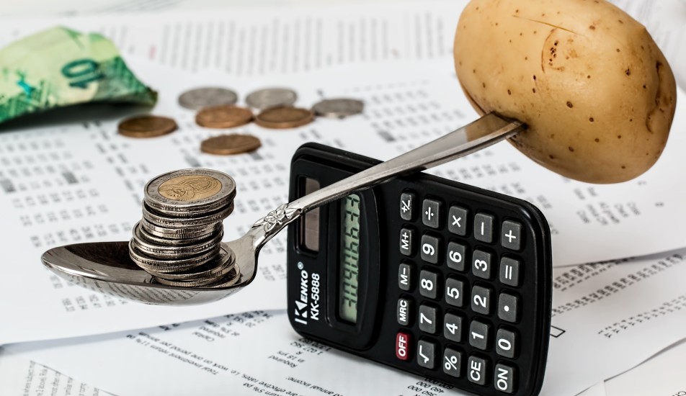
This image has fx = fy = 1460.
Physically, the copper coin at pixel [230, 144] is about 1 inch in length.
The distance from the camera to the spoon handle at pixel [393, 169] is 16 inches.
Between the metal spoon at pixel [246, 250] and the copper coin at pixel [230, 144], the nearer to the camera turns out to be the metal spoon.
